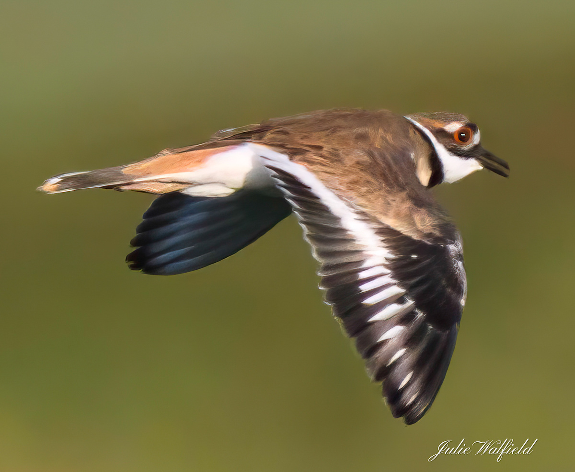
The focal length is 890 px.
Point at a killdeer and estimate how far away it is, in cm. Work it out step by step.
Position in the image: (336, 219)
Endpoints: (60, 175), (464, 271)
Apparent size = √((464 - 60)² + (271 - 175)²) = 415 px
Actual size ≈ 21.0 cm
Depth = focal length · actual size / apparent size = 890 · 21.0 / 415 = 45.0 cm
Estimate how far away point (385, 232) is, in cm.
41.9
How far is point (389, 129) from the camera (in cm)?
48.2
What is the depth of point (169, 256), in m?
0.563
